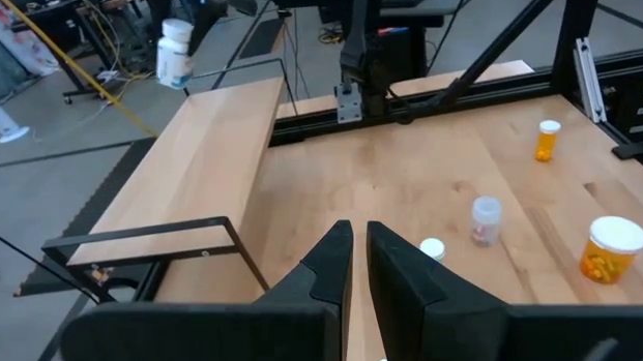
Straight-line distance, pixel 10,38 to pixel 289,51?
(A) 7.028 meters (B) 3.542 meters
(B) 3.542 meters
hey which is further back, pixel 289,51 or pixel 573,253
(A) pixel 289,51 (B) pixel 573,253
(A) pixel 289,51
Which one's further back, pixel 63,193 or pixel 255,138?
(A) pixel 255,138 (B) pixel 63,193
(B) pixel 63,193
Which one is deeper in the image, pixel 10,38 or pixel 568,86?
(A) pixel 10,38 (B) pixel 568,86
(A) pixel 10,38
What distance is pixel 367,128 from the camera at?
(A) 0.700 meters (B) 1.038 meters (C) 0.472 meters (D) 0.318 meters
(A) 0.700 meters
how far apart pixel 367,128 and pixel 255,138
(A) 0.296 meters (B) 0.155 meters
(A) 0.296 meters
